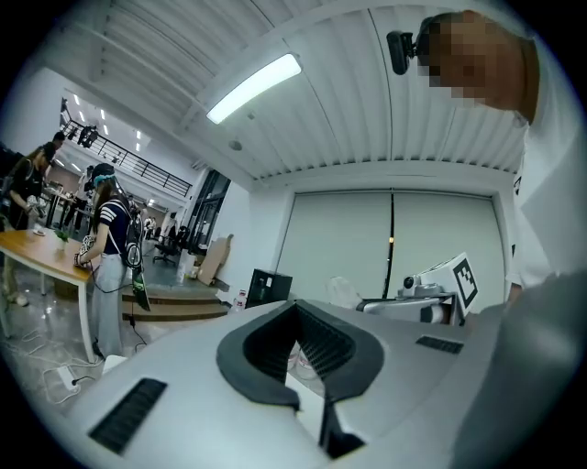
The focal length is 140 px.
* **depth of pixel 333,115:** 4.3 feet
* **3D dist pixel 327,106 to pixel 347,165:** 3.4 feet
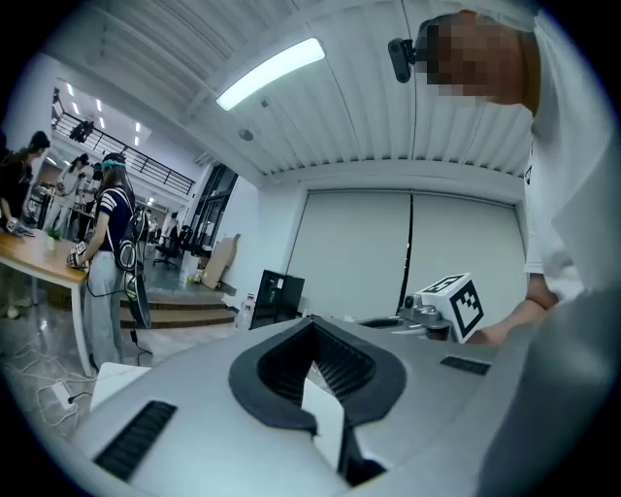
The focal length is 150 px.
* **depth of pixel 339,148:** 6.2 feet
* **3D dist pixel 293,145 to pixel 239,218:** 6.8 feet
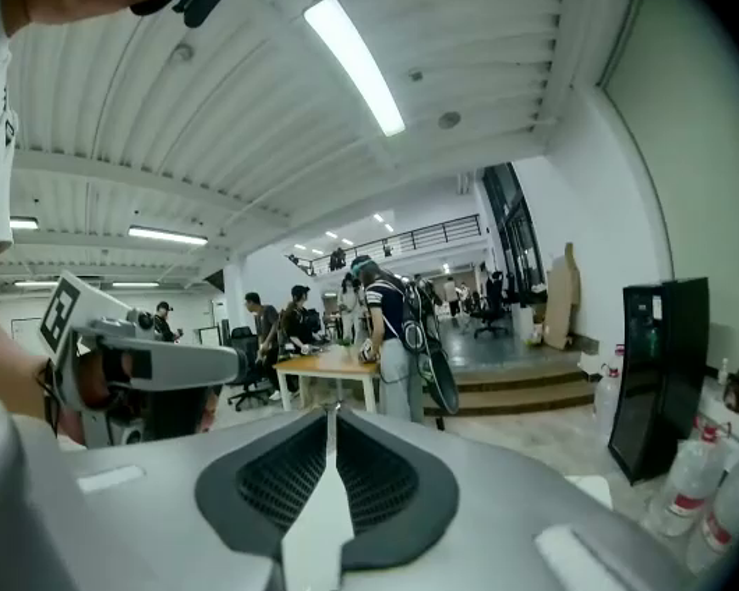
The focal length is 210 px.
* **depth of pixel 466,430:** 5.2 feet
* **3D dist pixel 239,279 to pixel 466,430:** 14.9 feet
